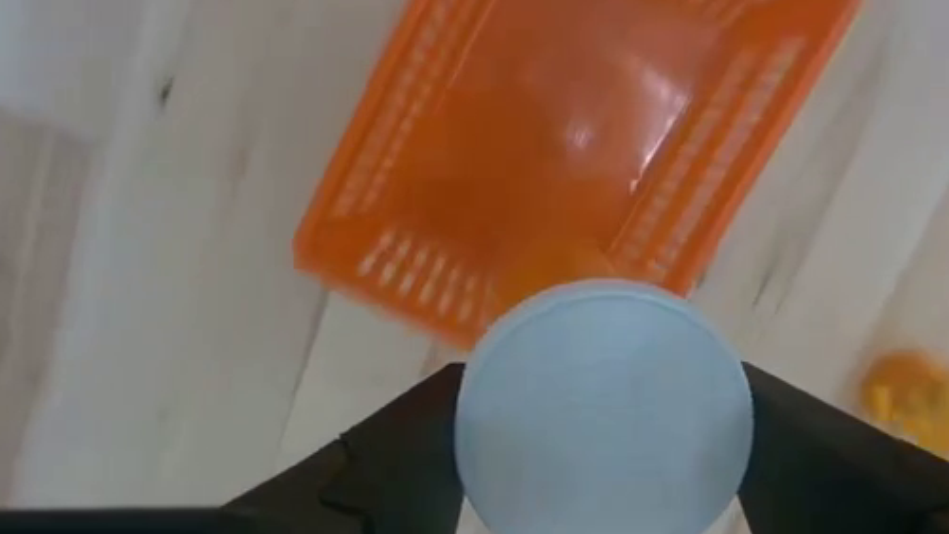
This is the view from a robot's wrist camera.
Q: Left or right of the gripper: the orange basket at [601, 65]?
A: From what I can see, right.
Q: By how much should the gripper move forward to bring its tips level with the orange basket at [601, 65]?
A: Approx. 14.6 centimetres.
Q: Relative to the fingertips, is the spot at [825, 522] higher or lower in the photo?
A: In the photo, the spot at [825, 522] appears lower than the fingertips.
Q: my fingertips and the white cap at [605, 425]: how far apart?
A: 2.0 centimetres, roughly.
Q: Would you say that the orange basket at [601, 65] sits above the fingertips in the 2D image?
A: Yes.
